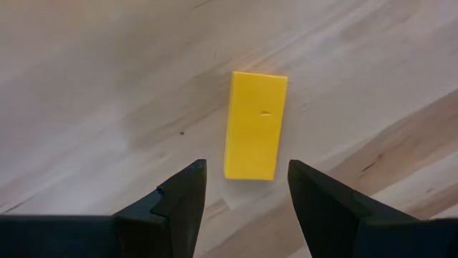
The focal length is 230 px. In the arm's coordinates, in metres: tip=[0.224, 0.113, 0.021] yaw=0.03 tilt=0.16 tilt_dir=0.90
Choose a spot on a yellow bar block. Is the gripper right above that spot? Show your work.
Yellow bar block: at (255, 134)
Where the gripper would land: (244, 155)
Offset right in the picture ≈ 0.006 m
Offset up in the picture ≈ 0.013 m
Picture right, in the arm's axes = (cos(yaw), sin(yaw)) = (cos(0.03), sin(0.03)) = (1.000, 0.030)
Picture up, in the arm's axes = (-sin(yaw), cos(yaw)) = (-0.030, 1.000)
Move = offset right · picture right + offset up · picture up = 0.006 · (1.000, 0.030) + 0.013 · (-0.030, 1.000) = (0.006, 0.013) m
Target = tip + move = (0.224, 0.113) + (0.006, 0.013) = (0.230, 0.126) m
Distance to move = √(0.006² + 0.013²) = 0.014 m
Lined up (within 0.02 m)? 0.014 < 0.02, so yes
